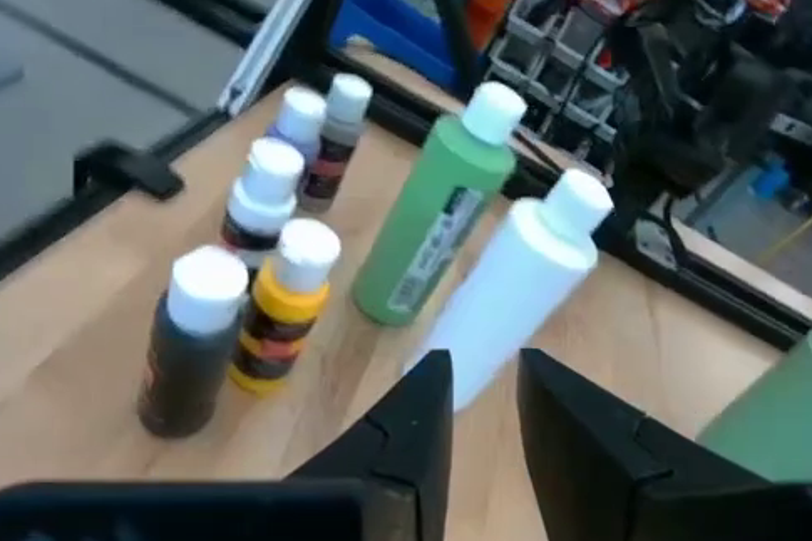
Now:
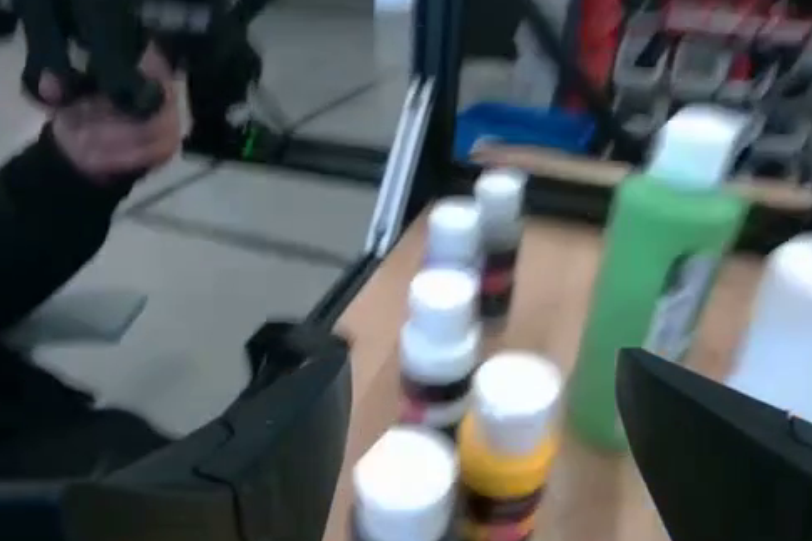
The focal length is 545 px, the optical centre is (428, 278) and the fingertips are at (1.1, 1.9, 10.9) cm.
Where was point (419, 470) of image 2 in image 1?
[221, 274]
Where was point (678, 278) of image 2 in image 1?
[456, 203]
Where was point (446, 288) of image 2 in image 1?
[281, 159]
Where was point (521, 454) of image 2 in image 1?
[302, 290]
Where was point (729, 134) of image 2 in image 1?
[523, 109]
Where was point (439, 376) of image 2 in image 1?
[256, 227]
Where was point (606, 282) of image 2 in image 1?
[407, 192]
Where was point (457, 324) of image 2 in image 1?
[282, 190]
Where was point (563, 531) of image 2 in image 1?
[323, 365]
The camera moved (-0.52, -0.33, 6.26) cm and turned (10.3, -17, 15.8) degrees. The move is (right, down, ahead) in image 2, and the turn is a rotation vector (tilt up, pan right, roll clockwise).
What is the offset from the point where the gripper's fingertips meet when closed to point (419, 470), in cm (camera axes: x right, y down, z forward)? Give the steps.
In image 1: (221, 274)
Lens distortion: small
With the camera's turn undone = (221, 274) rotated by (-10.3, 17, -15.8) degrees = (407, 402)
Shift in y = 402 - 470 = -68 px
Pixels from centre = 402 - 278 = 124 px
Depth = (focal length * move down - pixels from centre * move ahead) / shift = (545 * (-0.33) - 124 * 6.26) / (-68) = (-179.85 - 776.24) / (-68) = -956.09 / (-68) = 14.1 cm
Right of the camera = (x - centre x) * depth / focal length = (419 - 428) * 14.1 / 545 = -0.2 cm
Down from the camera = (y - centre y) * depth / focal length = (470 - 278) * 14.1 / 545 = 5.0 cm
From the fingertips = (right, down, depth) - fingertips = (-0.2, 5.0, 14.1) - (1.1, 1.9, 10.9) = (-1.3, 3.1, 3.2) cm
Between the fingers? no
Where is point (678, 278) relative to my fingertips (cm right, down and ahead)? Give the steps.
In image 1: (456, 203)
Lens distortion: small
With the camera's turn undone = (456, 203) rotated by (-10.3, 17, -15.8) degrees = (613, 271)
Shift in x = 613 - 678 = -65 px
Pixels from centre = 613 - 428 = 185 px
Depth = (focal length * move right - pixels from centre * move ahead) / shift = (545 * (-0.52) - 185 * 6.26) / (-65) = (-283.4 - 1158.1) / (-65) = -1441.5 / (-65) = 22.2 cm
Right of the camera = (x - centre x) * depth / focal length = (678 - 428) * 22.2 / 545 = 10.2 cm
Down from the camera = (y - centre y) * depth / focal length = (278 - 278) * 22.2 / 545 = 0.0 cm
From the fingertips = (right, down, depth) - fingertips = (10.2, 0.0, 22.2) - (1.1, 1.9, 10.9) = (9.1, -1.9, 11.3) cm
Between the fingers? no
